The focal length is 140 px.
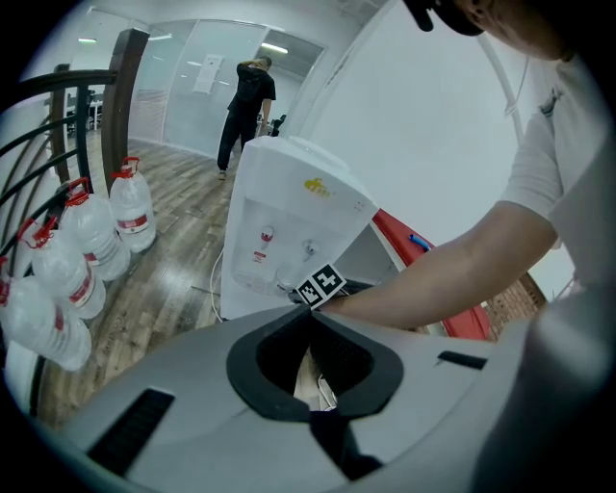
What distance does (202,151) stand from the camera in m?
1.972

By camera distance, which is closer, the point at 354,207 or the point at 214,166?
the point at 354,207

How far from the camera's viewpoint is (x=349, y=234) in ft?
1.136

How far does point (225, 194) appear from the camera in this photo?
1512 millimetres

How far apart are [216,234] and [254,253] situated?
0.899 metres

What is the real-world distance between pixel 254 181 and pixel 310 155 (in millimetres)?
127

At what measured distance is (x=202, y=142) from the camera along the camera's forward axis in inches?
73.83

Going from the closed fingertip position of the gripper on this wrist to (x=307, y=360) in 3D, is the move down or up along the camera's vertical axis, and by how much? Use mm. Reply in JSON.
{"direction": "down", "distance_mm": 611}

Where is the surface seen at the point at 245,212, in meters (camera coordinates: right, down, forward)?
(-0.135, -0.069, 0.292)

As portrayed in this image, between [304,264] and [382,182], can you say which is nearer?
[304,264]

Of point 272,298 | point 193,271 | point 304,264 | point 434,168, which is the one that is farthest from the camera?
point 193,271

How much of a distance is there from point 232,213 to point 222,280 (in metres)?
0.288

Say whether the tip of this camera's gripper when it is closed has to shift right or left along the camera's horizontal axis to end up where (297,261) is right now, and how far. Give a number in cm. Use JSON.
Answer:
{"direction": "left", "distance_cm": 4.1}

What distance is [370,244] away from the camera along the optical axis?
91.7 cm

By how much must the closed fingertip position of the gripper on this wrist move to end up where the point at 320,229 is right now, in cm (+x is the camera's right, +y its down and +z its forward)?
(2.0, -8.8, 22.6)

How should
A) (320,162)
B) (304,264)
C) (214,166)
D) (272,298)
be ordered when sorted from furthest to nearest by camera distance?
(214,166), (272,298), (304,264), (320,162)

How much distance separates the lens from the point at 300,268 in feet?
1.492

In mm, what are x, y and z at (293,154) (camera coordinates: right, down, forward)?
(-28, -157, 229)

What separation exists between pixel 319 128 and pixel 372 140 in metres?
0.253

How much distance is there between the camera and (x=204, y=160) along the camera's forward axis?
1.936m

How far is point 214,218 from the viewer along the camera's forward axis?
118.2cm

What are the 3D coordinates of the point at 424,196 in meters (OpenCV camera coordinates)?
(0.723, -0.298, 0.743)

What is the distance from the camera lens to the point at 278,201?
275mm

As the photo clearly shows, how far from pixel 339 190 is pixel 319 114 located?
51.7cm

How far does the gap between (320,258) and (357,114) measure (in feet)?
2.052

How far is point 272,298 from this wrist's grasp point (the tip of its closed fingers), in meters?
0.475

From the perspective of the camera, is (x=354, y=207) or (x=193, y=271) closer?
(x=354, y=207)
